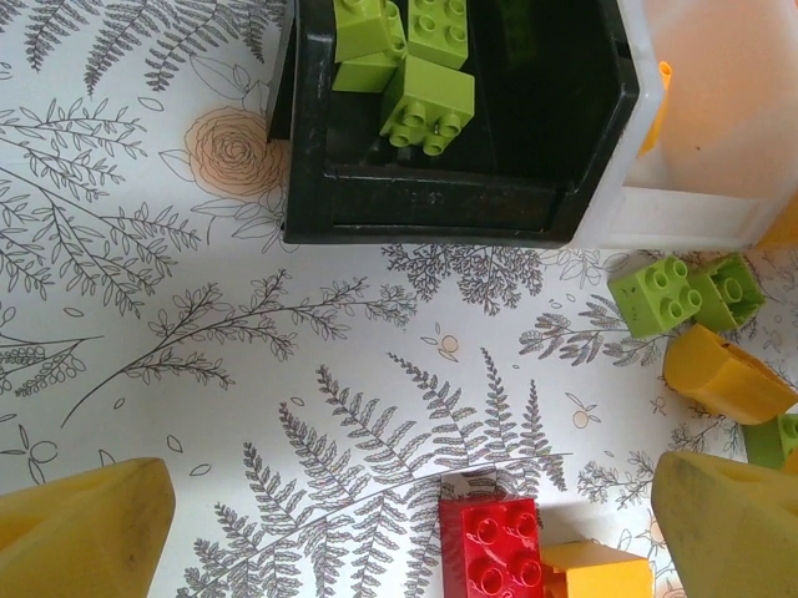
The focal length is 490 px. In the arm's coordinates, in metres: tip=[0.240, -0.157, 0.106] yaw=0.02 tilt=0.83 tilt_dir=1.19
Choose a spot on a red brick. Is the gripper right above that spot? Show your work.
Red brick: at (489, 542)
Spot straight below the gripper: (311, 464)
Gap right in the picture ≈ 0.058 m
Gap up in the picture ≈ -0.026 m
Picture right, in the arm's axes = (cos(yaw), sin(yaw)) = (cos(0.02), sin(0.02)) = (1.000, 0.020)
Picture up, in the arm's axes = (-sin(yaw), cos(yaw)) = (-0.020, 1.000)
Move = gap right * picture right + gap up * picture up = 0.058 * (1.000, 0.020) + (-0.026) * (-0.020, 1.000) = (0.059, -0.025) m
Target = tip + move = (0.240, -0.157) + (0.059, -0.025) = (0.299, -0.182) m
Distance to move = sqrt(0.059^2 + (-0.025)^2) = 0.064 m
Lined up (within 0.02 m)? 0.064 >= 0.02, so no
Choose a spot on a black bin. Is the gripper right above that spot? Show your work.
Black bin: at (438, 206)
Spot straight below the gripper: (311, 464)
Gap right in the picture ≈ 0.034 m
Gap up in the picture ≈ 0.090 m
Picture right, in the arm's axes = (cos(yaw), sin(yaw)) = (cos(0.02), sin(0.02)) = (1.000, 0.020)
Picture up, in the arm's axes = (-sin(yaw), cos(yaw)) = (-0.020, 1.000)
Move = gap right * picture right + gap up * picture up = 0.034 * (1.000, 0.020) + 0.090 * (-0.020, 1.000) = (0.032, 0.091) m
Target = tip + move = (0.240, -0.157) + (0.032, 0.091) = (0.272, -0.066) m
Distance to move = sqrt(0.032^2 + 0.091^2) = 0.096 m
Lined up (within 0.02 m)? 0.096 >= 0.02, so no
